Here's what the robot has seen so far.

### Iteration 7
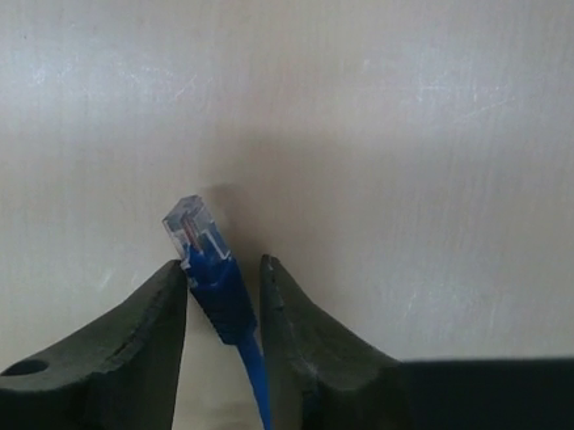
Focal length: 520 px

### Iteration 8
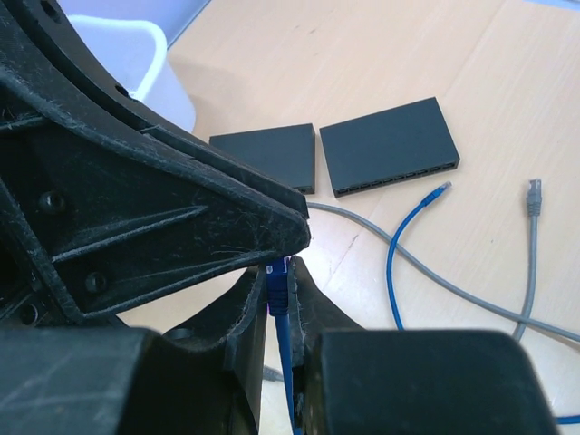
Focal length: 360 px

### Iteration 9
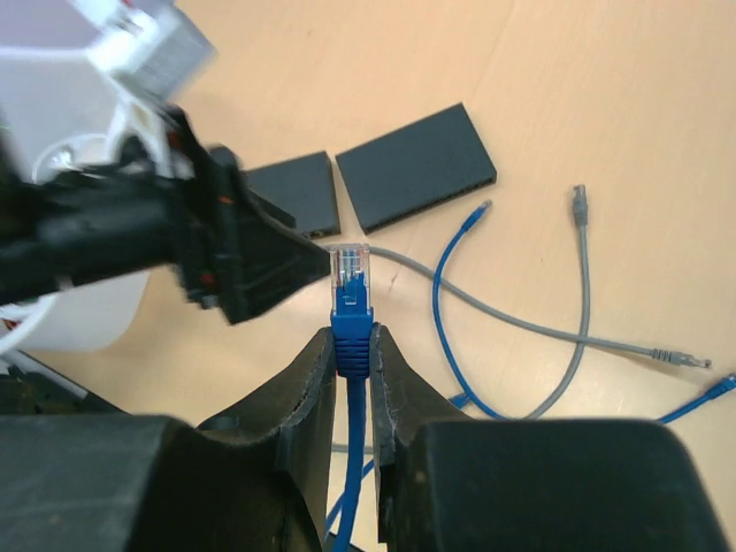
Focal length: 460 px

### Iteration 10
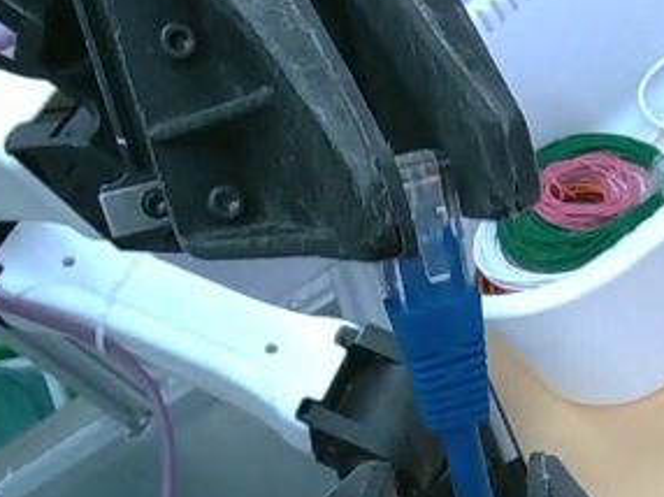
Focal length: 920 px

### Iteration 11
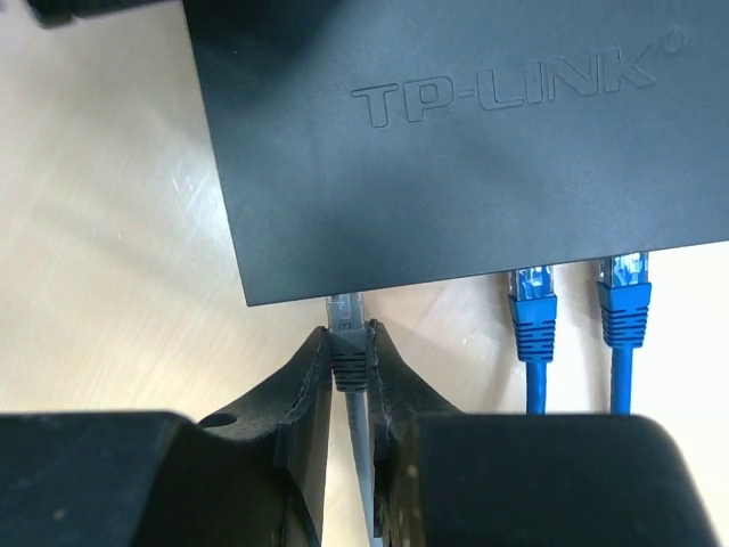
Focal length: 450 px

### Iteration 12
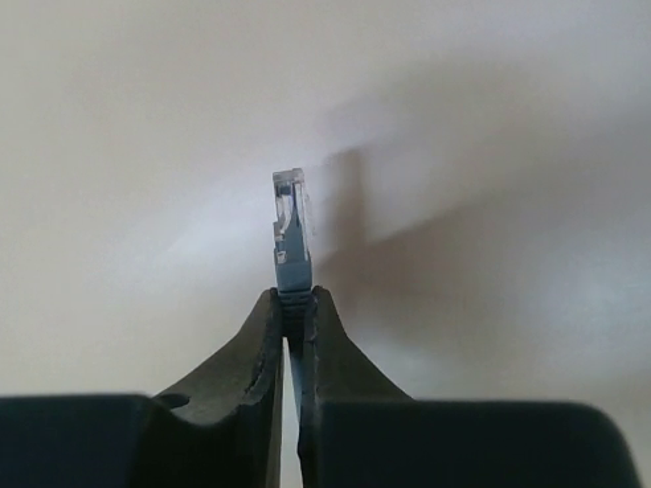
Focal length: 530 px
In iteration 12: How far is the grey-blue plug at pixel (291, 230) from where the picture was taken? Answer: Looks like 13.2 cm.
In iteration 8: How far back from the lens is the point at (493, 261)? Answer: 39.7 cm, roughly.
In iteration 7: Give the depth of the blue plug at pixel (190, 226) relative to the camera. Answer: Maybe 12.7 cm.
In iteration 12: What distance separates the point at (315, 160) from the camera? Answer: Looks like 15.6 cm.
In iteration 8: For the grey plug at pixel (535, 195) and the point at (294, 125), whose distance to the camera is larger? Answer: It would be the point at (294, 125).
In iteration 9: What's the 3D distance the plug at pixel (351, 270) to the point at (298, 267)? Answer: Looks like 15.4 cm.
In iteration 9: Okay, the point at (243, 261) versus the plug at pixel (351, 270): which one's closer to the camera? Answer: Should be the plug at pixel (351, 270).
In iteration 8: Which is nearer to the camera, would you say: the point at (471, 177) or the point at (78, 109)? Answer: The nearer one is the point at (78, 109).
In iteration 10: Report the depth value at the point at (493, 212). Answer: Roughly 12.7 cm.
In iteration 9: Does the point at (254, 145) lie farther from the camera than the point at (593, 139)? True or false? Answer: true
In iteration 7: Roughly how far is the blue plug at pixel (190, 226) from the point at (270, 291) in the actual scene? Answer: Looks like 2.7 cm.
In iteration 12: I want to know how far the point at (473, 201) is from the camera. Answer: I'd estimate 14.5 cm.
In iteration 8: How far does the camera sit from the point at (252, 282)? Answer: 11.6 cm.
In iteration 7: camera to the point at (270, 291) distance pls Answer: It's roughly 11.6 cm from the lens.
